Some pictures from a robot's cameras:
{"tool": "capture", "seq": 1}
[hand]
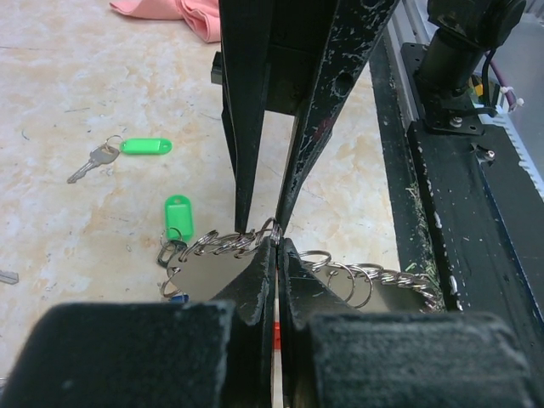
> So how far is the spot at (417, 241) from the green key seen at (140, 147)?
0.280 m
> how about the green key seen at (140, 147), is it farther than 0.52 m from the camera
no
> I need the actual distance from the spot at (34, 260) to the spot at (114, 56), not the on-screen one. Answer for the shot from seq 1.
0.287 m
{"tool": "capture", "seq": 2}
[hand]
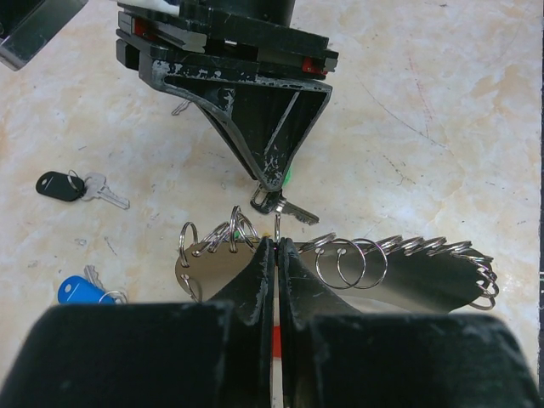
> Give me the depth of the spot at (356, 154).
0.258 m
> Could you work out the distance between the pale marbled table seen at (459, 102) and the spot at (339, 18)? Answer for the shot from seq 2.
0.147 m
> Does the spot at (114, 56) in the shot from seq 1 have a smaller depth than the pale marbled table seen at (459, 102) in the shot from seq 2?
no
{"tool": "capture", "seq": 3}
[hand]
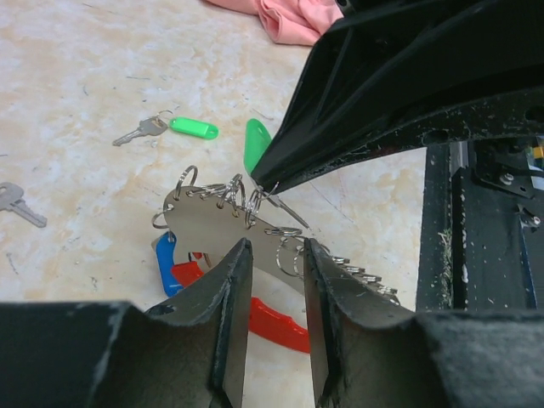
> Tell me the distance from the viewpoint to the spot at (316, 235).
0.287 m
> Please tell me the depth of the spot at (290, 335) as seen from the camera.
0.218 m
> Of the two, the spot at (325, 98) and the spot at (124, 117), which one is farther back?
the spot at (124, 117)
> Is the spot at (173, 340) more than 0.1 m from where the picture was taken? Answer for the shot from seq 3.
no
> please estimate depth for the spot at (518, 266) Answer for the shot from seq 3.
0.307 m
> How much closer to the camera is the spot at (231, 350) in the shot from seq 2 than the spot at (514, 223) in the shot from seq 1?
0.268 m
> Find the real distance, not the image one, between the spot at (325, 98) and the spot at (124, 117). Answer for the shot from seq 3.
0.250 m
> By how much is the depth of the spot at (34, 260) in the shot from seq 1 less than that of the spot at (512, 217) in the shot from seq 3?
0.096 m
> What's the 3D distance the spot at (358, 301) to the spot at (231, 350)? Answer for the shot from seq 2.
0.183 m
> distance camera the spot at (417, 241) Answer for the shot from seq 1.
0.311 m
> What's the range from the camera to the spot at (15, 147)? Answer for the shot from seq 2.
0.302 m
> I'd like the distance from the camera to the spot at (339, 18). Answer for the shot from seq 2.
0.328 m
